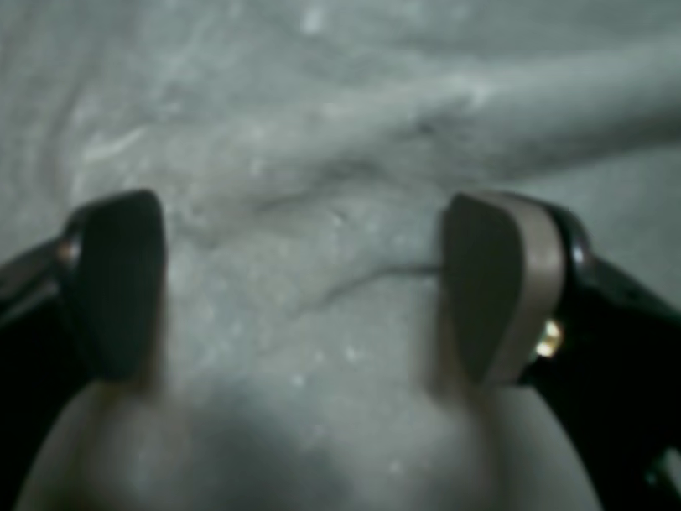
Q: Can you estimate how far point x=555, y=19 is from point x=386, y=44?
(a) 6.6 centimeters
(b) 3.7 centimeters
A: (b) 3.7 centimeters
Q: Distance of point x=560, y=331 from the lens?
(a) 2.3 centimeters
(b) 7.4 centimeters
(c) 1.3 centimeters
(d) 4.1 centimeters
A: (b) 7.4 centimeters
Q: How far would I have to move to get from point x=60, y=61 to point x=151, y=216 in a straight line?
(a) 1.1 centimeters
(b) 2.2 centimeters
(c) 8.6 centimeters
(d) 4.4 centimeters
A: (d) 4.4 centimeters
